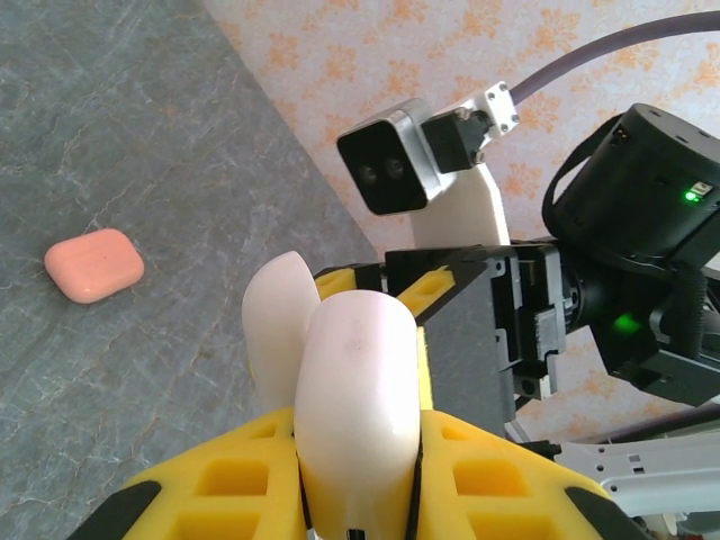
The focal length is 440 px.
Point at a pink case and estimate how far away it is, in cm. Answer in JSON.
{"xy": [93, 264], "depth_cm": 29.6}
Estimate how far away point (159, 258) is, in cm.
36.2
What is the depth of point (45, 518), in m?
0.23
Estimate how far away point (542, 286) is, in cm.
16.5
